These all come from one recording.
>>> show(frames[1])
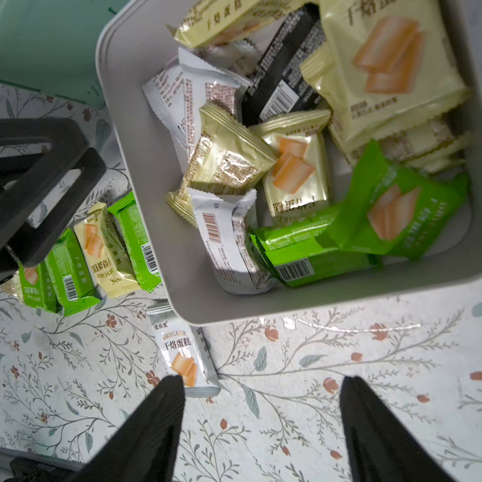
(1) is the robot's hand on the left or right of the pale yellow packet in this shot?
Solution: right
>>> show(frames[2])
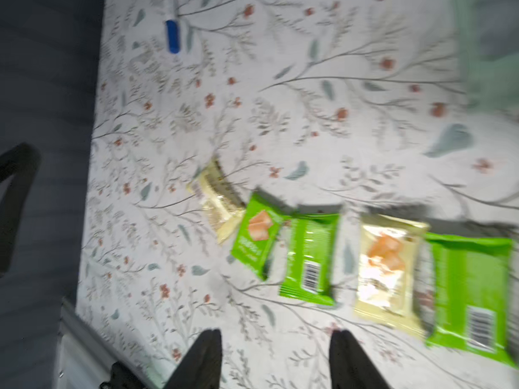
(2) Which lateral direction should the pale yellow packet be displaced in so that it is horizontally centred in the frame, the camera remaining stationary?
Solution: left
